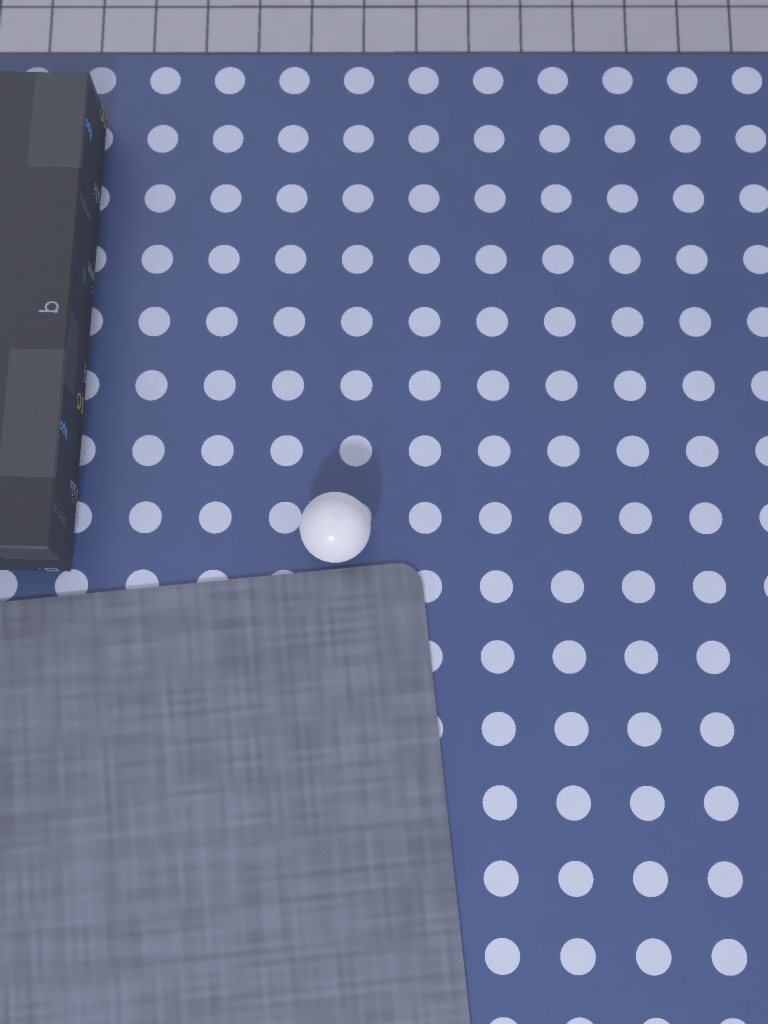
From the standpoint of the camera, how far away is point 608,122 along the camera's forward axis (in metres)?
0.583

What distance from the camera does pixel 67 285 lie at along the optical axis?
528 millimetres

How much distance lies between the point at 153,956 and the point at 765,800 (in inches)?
8.48

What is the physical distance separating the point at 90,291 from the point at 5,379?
0.059 meters

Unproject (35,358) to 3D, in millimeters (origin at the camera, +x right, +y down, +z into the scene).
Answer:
(-122, -54, 521)

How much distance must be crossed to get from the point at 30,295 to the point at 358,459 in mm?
130

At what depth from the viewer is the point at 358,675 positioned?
526 mm

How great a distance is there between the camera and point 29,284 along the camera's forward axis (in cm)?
52.8

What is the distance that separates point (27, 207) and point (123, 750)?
0.645 ft

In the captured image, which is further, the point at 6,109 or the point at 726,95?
the point at 726,95

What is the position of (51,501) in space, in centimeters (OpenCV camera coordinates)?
(-11.3, -0.4, 50.7)

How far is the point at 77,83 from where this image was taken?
1.799 feet

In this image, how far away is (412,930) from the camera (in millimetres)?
503

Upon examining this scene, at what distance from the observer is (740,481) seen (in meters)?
0.545

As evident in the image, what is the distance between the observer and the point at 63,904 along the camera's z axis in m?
0.506

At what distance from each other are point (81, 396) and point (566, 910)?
9.90 inches

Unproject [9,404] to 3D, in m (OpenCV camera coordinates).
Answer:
(-0.130, -0.037, 0.516)

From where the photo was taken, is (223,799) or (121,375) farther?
(121,375)

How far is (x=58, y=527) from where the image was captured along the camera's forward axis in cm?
51.6

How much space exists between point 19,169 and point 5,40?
0.869 metres
